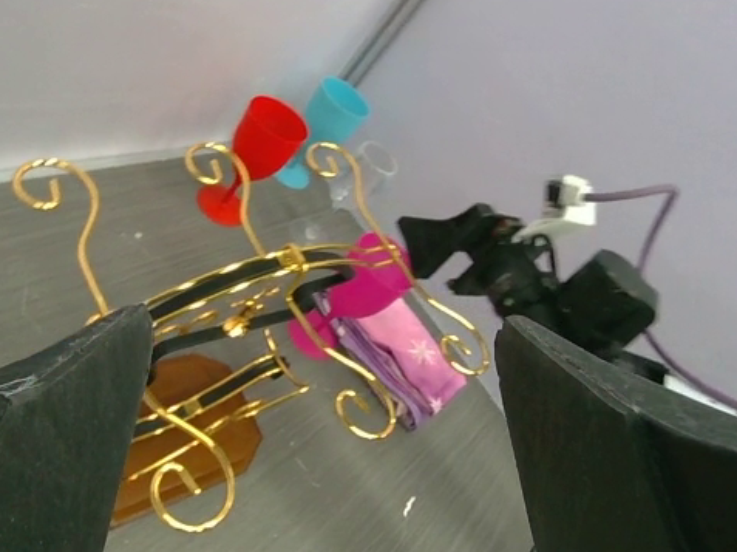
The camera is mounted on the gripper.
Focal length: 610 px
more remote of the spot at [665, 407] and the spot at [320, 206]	the spot at [320, 206]
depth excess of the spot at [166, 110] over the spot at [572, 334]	24.9 cm
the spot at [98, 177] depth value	72.8 cm
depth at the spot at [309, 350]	77.6 cm
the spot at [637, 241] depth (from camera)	84.6 cm
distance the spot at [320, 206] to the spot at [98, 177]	35.7 cm
